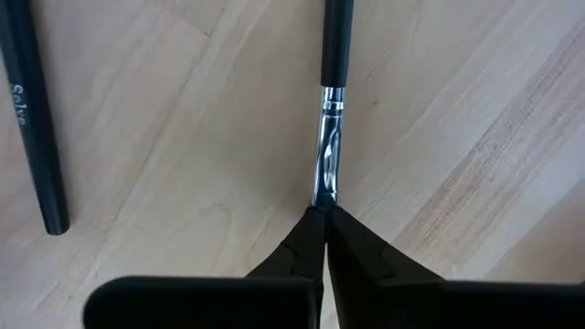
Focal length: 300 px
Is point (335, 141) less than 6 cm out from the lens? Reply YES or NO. NO
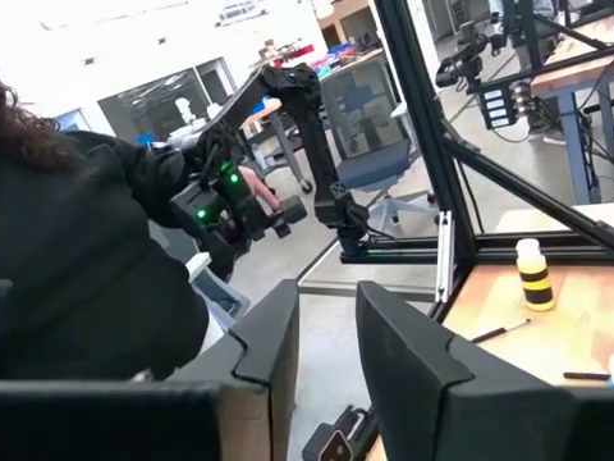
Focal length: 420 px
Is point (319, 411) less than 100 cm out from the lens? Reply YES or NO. NO
